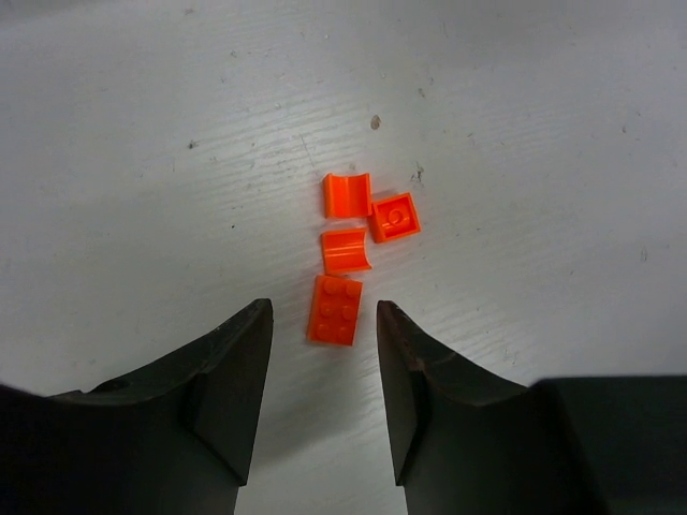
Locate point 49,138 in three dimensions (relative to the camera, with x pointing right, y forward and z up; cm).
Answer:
(-9.8, 13.8, 4.1)

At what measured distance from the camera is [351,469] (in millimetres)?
161

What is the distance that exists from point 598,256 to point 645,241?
29 millimetres

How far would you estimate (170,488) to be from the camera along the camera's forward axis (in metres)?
0.066

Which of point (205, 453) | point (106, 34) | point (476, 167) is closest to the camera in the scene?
point (205, 453)

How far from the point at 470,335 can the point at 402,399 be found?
94 mm

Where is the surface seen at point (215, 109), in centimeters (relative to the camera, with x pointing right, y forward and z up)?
(-4.7, 15.1, 5.6)

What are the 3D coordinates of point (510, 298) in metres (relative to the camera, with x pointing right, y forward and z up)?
(0.070, 0.180, -0.015)

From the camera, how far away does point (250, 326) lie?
114 mm

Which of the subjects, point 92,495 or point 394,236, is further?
point 394,236

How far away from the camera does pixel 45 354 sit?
5.37 inches

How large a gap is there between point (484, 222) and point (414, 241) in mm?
33

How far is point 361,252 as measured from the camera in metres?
0.160

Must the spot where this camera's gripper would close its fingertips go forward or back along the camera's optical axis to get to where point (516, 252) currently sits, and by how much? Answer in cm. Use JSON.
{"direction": "forward", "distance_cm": 3.2}

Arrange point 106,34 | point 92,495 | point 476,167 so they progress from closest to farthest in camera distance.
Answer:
point 92,495 → point 106,34 → point 476,167

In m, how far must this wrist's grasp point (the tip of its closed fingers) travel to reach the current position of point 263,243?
0.035

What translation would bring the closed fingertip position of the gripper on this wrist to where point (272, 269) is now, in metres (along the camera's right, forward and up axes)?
(-0.021, 0.006, 0.014)

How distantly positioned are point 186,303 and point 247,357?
52 mm

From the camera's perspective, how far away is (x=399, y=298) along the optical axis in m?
0.167

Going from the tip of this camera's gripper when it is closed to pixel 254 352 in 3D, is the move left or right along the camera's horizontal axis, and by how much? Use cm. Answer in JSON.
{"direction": "left", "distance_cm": 1.9}

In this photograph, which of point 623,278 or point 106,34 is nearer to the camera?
point 106,34

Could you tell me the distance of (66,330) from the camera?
5.43 inches

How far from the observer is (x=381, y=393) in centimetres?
16.5

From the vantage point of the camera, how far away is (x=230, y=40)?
0.502 feet

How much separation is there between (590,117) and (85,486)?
8.81 inches

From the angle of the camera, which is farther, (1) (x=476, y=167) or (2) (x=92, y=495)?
(1) (x=476, y=167)

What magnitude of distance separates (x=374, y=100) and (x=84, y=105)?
104 mm
